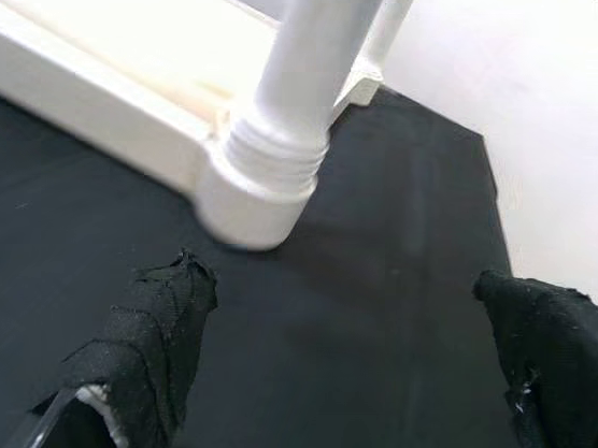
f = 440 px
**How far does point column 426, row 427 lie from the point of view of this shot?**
Its depth is about 0.220 m.

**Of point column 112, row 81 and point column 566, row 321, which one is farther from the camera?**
That would be point column 112, row 81.

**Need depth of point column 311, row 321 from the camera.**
Roughly 0.244 m.

